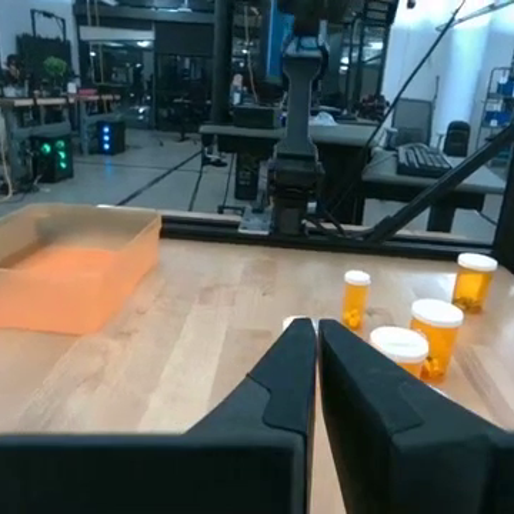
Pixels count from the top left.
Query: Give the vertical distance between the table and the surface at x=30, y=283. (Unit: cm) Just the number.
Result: 5.6
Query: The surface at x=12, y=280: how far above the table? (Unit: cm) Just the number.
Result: 5.8
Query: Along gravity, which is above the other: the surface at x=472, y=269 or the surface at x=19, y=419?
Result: surface at x=472, y=269
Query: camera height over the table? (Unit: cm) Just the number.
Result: 24.8
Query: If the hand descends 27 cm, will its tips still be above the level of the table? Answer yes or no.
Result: no
